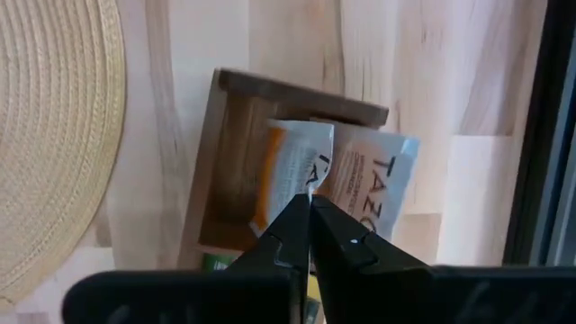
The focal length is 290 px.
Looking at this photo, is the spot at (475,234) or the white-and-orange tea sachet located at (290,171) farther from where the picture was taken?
the spot at (475,234)
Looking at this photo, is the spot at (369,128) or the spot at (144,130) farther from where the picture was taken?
the spot at (144,130)
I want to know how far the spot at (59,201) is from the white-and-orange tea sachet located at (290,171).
roughly 143mm
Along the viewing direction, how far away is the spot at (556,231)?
roughly 196mm
